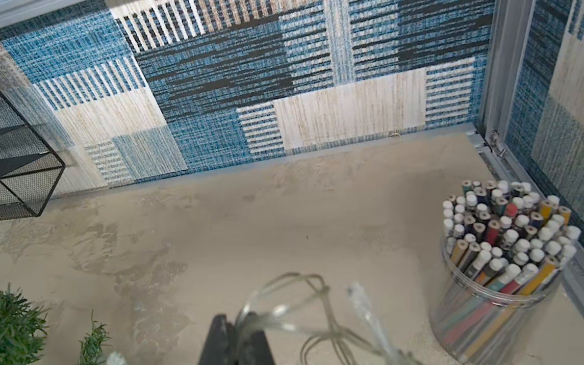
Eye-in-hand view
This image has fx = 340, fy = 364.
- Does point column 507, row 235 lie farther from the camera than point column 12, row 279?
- no
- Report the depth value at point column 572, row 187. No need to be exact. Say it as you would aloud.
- fifty-one centimetres
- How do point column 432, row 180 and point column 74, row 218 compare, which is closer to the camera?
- point column 432, row 180
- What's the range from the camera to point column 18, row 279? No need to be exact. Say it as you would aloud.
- fifty-nine centimetres
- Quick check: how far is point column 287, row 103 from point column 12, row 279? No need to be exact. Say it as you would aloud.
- sixty-one centimetres
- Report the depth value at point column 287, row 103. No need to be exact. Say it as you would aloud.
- sixty-three centimetres
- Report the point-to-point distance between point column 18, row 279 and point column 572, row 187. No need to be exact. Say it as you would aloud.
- eighty-nine centimetres
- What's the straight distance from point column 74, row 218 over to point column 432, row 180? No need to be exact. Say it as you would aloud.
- sixty-nine centimetres
